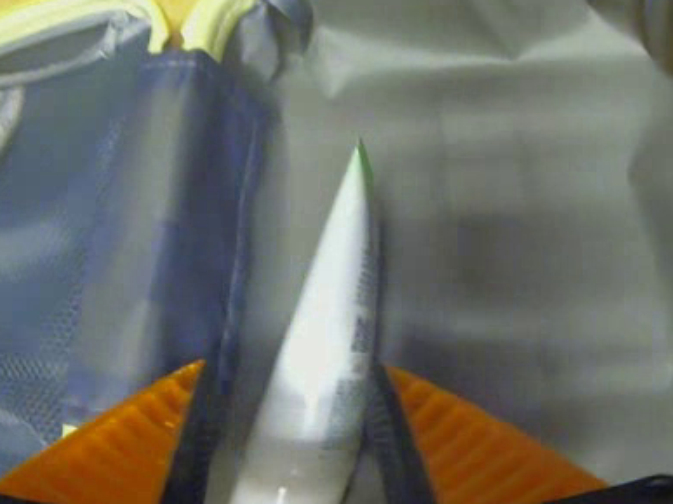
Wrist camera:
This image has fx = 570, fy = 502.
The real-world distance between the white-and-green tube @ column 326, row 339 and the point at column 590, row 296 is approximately 10 cm.
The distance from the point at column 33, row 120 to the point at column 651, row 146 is 29 cm.
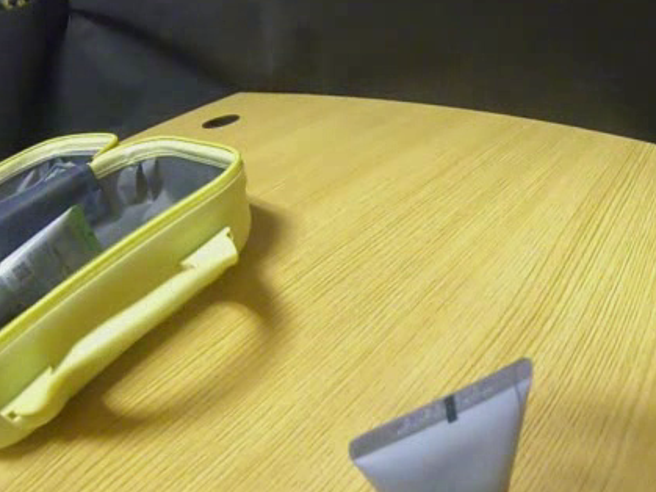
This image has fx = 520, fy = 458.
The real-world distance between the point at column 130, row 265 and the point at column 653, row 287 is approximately 30 cm.
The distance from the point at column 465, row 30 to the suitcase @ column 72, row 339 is 50 cm.
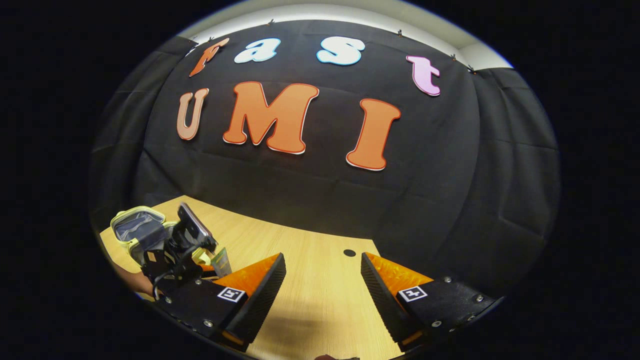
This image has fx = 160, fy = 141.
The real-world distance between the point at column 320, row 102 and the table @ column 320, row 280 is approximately 69 cm.
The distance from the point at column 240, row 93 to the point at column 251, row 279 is 71 cm.
